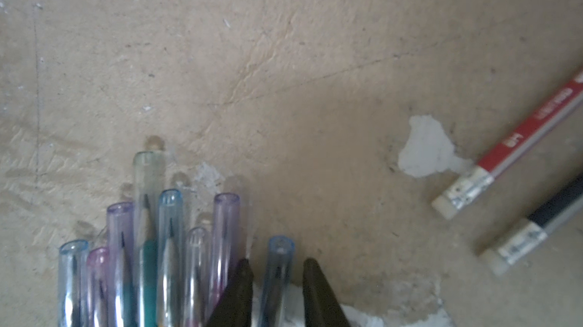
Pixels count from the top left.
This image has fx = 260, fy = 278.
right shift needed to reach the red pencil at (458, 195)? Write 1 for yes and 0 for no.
1

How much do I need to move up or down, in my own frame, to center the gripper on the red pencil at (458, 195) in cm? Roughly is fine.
up by 3 centimetres

